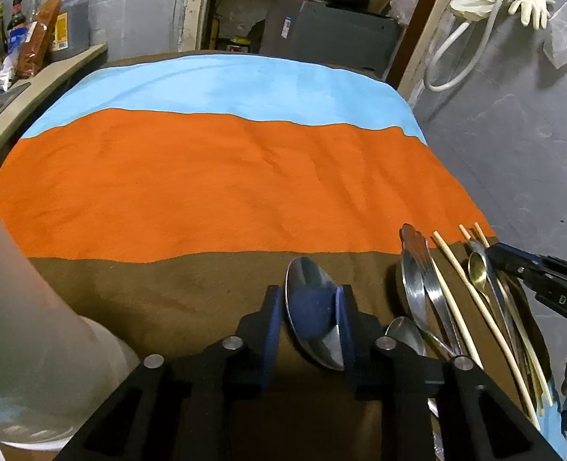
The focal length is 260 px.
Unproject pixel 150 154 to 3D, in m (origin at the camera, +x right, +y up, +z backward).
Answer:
(-0.100, 0.055, -0.172)

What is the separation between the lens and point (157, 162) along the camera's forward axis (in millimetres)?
169

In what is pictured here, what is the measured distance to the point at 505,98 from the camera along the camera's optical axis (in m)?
0.471

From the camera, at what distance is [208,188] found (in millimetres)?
165

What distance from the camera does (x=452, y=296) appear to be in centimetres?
13.6

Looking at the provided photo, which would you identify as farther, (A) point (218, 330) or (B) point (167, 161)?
(B) point (167, 161)

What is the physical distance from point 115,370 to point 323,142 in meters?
0.227

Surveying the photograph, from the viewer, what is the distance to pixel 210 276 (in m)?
0.128

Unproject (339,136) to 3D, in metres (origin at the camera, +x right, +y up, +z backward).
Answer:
(0.053, 0.092, -0.240)

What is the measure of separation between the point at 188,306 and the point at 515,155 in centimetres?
80.9

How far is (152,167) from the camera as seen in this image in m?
0.165

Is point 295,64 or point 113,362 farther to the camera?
point 295,64

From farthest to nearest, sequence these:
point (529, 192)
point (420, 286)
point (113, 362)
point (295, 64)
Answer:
point (529, 192)
point (295, 64)
point (420, 286)
point (113, 362)

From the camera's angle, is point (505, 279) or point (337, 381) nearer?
point (337, 381)

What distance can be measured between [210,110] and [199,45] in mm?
529

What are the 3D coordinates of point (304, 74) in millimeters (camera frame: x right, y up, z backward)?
(23, 202, -296)

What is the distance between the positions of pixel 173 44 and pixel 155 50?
1.98 inches

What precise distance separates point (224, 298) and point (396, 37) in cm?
128.8

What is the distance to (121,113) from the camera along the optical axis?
0.190 meters

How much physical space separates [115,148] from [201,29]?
22.79 inches

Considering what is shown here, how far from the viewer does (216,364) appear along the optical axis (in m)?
0.070

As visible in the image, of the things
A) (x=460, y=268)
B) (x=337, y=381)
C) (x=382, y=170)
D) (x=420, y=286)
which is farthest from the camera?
(x=382, y=170)

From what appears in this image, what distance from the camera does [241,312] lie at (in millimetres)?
118
